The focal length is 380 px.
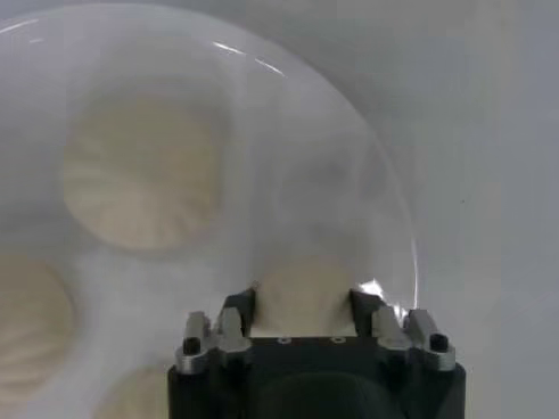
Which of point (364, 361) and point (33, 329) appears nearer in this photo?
point (364, 361)

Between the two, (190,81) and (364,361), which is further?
(190,81)

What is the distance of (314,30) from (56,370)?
0.250 metres

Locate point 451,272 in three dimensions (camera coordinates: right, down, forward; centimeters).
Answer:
(12.5, 4.6, 27.0)

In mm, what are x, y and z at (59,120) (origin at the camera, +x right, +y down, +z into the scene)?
(-116, -47, 199)

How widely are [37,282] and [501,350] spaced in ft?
1.101

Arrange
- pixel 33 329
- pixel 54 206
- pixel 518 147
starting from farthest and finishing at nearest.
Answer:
pixel 518 147, pixel 54 206, pixel 33 329

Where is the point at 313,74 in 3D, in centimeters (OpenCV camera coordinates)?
(2.0, -7.9, 22.2)

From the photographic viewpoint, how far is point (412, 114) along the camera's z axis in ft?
0.840

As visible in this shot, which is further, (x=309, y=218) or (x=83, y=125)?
(x=309, y=218)

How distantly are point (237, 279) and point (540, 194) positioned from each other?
24.1 centimetres

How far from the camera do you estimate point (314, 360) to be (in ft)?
0.482

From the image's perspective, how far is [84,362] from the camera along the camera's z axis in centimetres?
22.0

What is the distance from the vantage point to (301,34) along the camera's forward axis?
23.5cm

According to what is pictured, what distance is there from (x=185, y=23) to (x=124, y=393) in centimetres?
22.7

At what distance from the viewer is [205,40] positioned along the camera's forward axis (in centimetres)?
20.7

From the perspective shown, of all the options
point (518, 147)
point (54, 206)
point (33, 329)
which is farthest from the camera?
point (518, 147)

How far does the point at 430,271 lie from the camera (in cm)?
26.5

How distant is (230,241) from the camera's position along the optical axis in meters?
0.250

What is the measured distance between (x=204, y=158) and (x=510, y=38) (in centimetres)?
24.1

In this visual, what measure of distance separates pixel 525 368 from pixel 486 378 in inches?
1.53

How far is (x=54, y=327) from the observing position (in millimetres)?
217

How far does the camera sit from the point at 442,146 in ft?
0.863
